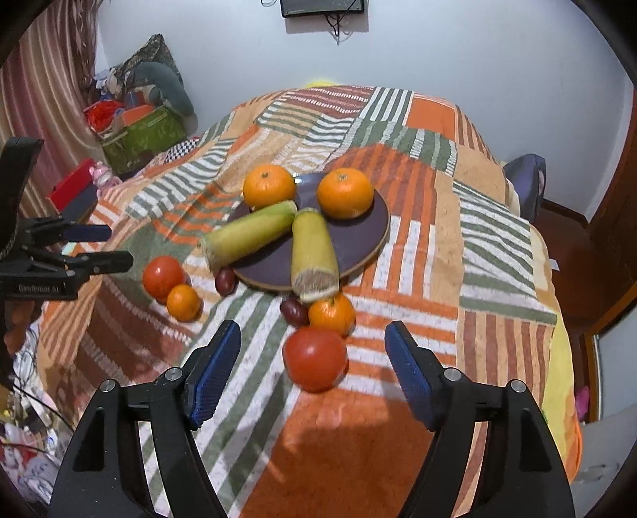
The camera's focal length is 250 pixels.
Depth of the soft striped blanket at (418, 279) from the viewer in mm? Just the number.
=> 217
Depth check: which is nearer the camera, the plate at (370, 235) or the tomato at (315, 359)?
=> tomato
How far is the surface at (305, 234) from where the picture was taken in mm? Just the number.
=> 216
What's the range from the camera to the surface at (203, 93) in mm? Just the number.
=> 1175
What's the spatial distance between the plate at (370, 235) and the soft striped blanket at (418, 279) in mm? Just the number.
=> 66
the surface at (456, 150) vs the surface at (323, 83), which is further away
=> surface at (323, 83)
How far from the camera would you say the surface at (387, 375) is in mm? Just the number.
=> 164
Tell me how far into the scene the surface at (483, 292) sits, measured from the camera. In mm, please. Just the number.
=> 197
